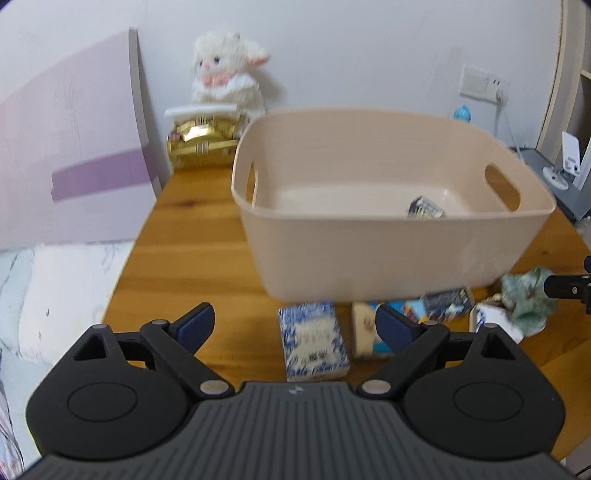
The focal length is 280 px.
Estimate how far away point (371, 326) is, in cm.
21.0
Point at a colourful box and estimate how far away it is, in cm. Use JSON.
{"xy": [366, 329], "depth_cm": 20.9}
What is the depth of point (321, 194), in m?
0.363
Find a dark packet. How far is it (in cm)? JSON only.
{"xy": [447, 301], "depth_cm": 21.8}
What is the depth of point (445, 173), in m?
0.347
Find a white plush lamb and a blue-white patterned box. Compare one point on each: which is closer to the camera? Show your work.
White plush lamb: at (226, 71), depth ≈ 43.1 cm
Blue-white patterned box: at (313, 346), depth ≈ 20.1 cm
Compare the depths: 20.1 < 43.1
Answer: blue-white patterned box
